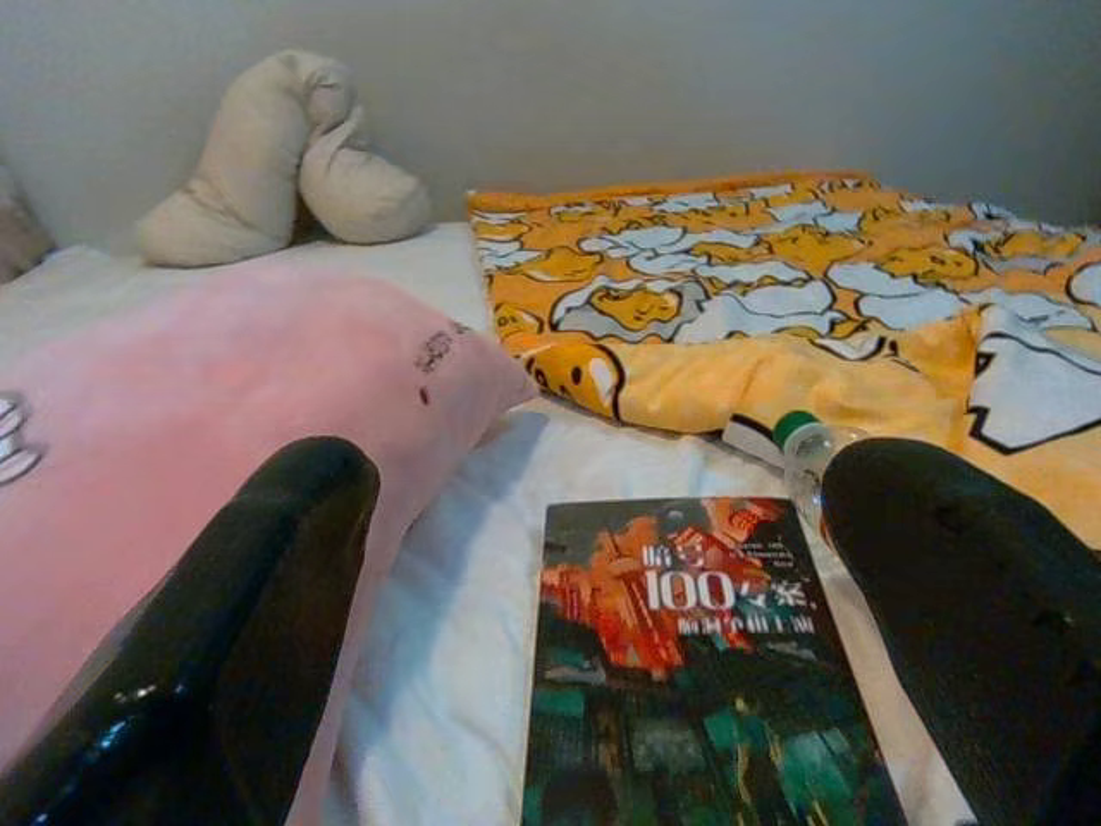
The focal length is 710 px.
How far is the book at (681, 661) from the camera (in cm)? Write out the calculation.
Real size ≈ 13.5 cm
Edges: (535, 661), (847, 661)
Size in pixels = 847 - 535 = 312 px
Distance = focal length * real size / size in pixels = 710 * 13.5 / 312 = 30.7 cm
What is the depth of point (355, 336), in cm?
36.6
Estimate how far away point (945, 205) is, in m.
1.006
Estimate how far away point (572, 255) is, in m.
0.946
